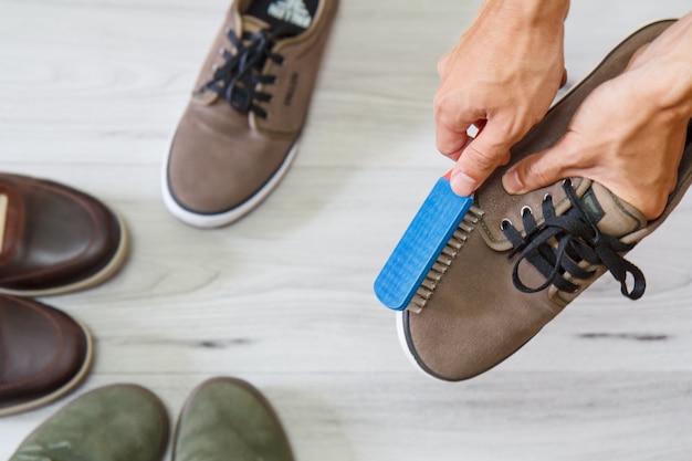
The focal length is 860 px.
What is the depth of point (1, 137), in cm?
64.5
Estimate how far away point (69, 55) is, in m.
0.66
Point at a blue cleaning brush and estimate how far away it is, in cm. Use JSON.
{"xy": [427, 248], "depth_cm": 52.8}
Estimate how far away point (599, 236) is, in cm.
51.1
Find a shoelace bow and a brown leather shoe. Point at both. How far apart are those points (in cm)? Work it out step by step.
Shoelace bow: at (568, 248), depth ≈ 52.5 cm
Brown leather shoe: at (531, 250), depth ≈ 53.0 cm
Difference in the image plane ≈ 2.2 cm
Depth difference = 53.0 − 52.5 = 0.5 cm
Straight-line distance = √(difference in the image plane² + depth difference²) = √(2.2² + 0.5²) = 2.3 cm
